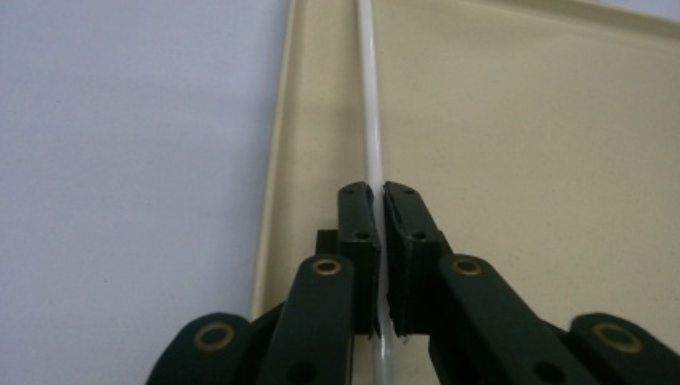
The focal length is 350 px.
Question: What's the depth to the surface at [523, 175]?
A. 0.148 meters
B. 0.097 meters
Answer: A

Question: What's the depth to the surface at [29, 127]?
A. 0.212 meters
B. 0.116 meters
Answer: B

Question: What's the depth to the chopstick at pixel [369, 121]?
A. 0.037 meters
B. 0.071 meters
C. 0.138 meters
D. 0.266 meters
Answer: C

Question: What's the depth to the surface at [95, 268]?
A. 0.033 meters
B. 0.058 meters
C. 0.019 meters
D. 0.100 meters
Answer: D

